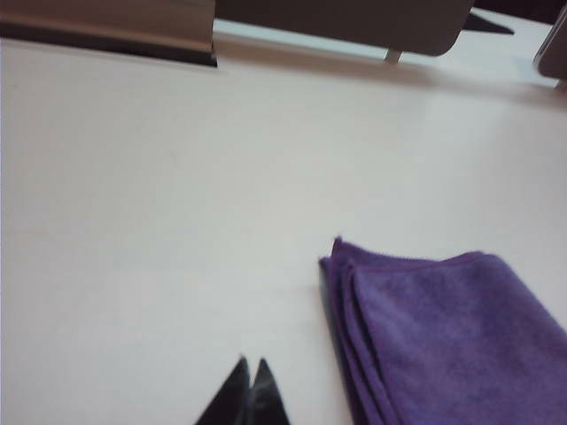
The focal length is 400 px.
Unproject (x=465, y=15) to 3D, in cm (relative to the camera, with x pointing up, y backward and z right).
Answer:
(33.1, -67.5, 29.1)

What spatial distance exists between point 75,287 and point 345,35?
0.574 meters

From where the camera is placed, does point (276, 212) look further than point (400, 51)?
No

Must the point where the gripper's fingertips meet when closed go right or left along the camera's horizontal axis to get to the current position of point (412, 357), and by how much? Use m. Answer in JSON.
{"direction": "right", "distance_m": 0.079}

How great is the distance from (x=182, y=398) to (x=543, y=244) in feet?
1.132

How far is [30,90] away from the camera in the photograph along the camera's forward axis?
0.381m

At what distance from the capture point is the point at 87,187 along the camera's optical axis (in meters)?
0.300

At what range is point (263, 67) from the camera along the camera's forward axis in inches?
21.99

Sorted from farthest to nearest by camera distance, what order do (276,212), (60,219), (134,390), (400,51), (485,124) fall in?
(400,51) → (485,124) → (276,212) → (60,219) → (134,390)

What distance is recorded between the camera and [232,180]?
0.347m

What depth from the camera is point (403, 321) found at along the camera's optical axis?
253 mm

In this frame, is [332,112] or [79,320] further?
[332,112]

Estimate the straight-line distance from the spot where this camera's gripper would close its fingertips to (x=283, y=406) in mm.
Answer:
130

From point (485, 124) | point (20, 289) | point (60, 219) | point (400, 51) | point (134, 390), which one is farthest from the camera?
point (400, 51)

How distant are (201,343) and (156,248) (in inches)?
3.08

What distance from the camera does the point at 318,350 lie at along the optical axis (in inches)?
9.41

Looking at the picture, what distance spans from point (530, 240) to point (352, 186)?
174 millimetres

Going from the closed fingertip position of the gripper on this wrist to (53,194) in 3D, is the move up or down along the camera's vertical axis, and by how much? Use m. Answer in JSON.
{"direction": "up", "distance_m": 0.052}

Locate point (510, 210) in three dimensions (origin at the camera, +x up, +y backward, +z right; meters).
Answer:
(0.003, -0.414, 0.225)

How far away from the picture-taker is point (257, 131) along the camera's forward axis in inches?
16.57

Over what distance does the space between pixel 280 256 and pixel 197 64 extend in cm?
33.7

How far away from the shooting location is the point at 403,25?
2.170 ft

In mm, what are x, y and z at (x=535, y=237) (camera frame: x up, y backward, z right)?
(-23, -384, 232)

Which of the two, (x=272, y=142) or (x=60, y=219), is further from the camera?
(x=272, y=142)

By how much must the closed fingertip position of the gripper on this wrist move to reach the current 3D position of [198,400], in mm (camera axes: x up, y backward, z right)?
(-56, -107, -37)

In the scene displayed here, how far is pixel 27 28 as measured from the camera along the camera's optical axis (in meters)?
0.484

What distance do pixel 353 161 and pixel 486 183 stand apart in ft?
0.507
